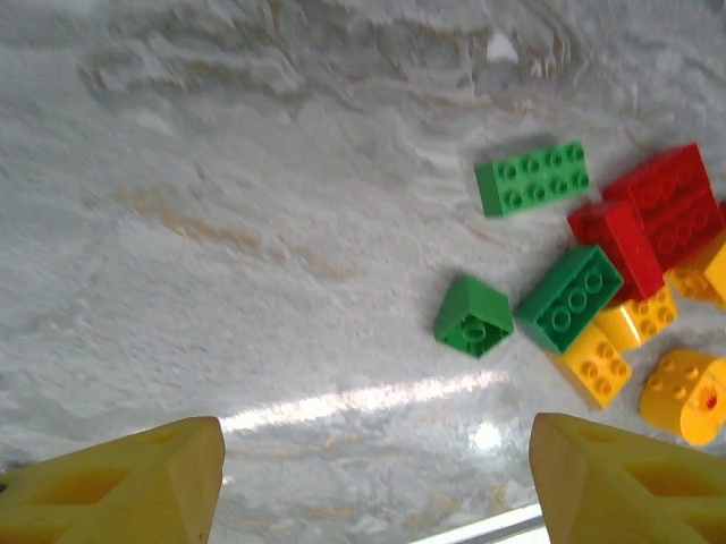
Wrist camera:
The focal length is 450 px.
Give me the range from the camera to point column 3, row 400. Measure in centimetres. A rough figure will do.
It's roughly 20 centimeters from the lens.
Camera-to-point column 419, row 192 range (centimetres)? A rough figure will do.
26 centimeters or so.
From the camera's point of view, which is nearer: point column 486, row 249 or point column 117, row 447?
Point column 117, row 447, by the look of it.
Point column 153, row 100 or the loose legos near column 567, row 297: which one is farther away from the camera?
The loose legos near column 567, row 297 is further away.
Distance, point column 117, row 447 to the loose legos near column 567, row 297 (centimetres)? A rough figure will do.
My estimate is 25 centimeters.
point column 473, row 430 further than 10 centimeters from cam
Yes.
